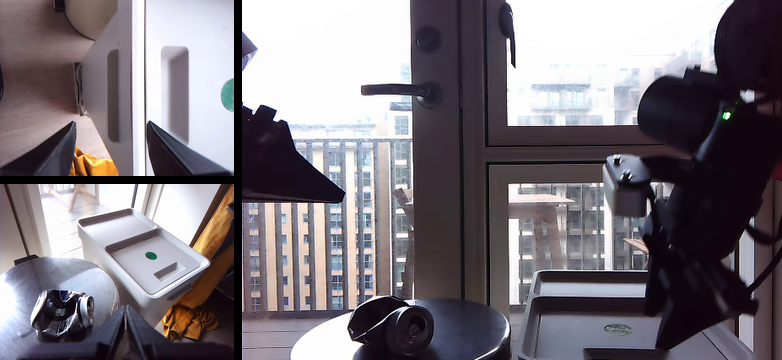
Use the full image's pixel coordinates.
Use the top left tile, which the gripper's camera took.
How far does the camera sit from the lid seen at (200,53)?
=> Approximately 22.8 cm.
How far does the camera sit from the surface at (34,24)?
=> Approximately 76.9 cm.
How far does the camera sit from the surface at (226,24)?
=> Approximately 23.8 cm.
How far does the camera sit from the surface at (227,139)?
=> Approximately 24.3 cm.
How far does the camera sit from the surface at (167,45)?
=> Approximately 21.4 cm.
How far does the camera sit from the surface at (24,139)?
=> Approximately 78.2 cm.
